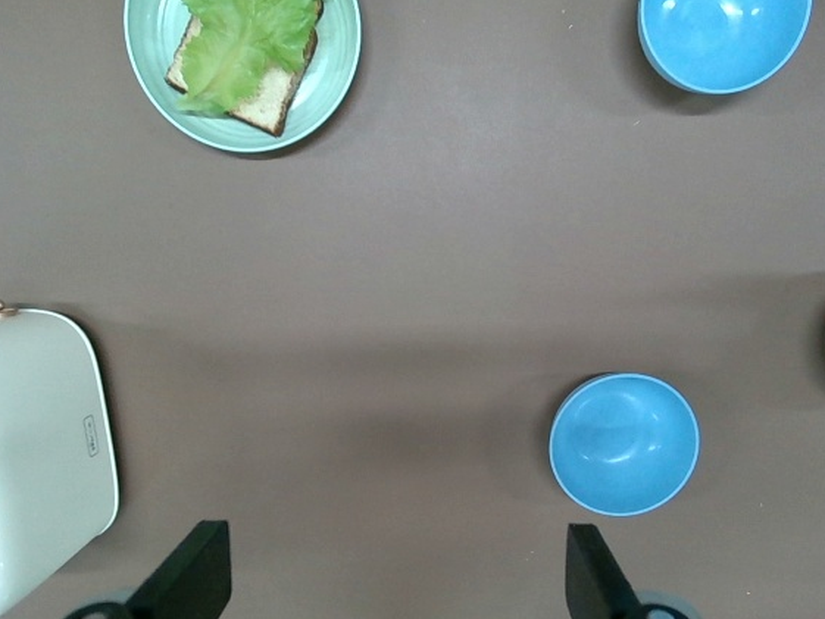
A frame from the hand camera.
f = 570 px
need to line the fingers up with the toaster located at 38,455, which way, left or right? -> left
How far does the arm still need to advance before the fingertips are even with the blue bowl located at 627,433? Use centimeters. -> 38.2 cm
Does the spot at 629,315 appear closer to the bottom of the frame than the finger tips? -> no
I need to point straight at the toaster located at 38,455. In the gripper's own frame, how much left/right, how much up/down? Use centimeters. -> left 30.7 cm / down 6.9 cm
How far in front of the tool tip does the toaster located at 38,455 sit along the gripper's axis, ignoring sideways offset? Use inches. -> 11.0 in
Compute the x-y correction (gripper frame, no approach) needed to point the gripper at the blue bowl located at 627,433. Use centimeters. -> right 19.4 cm / down 8.0 cm
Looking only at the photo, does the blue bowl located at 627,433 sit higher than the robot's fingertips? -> yes
